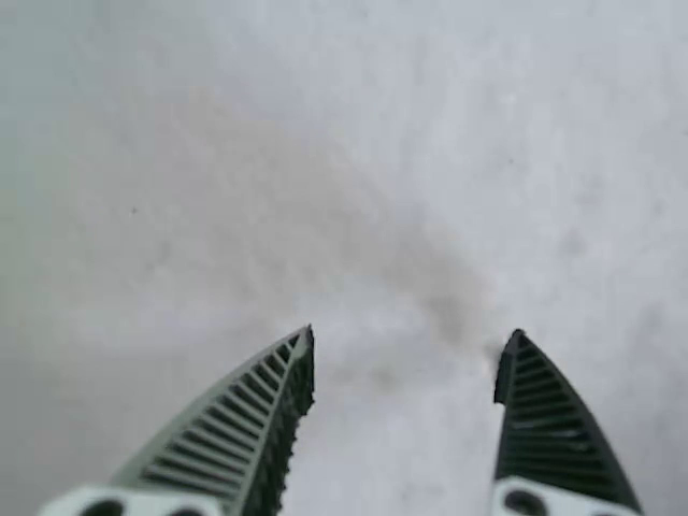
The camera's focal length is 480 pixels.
Query: how far away is the spot at [118, 124] from the spot at [400, 405]
A) 4.1in
B) 6.5in
Result: A
Query: how far away is the spot at [542, 54] from the spot at [577, 103]
Result: 0.6in
Query: how far away is the spot at [300, 460] from the spot at [439, 372]
A) 1.9in
B) 0.9in
Result: A
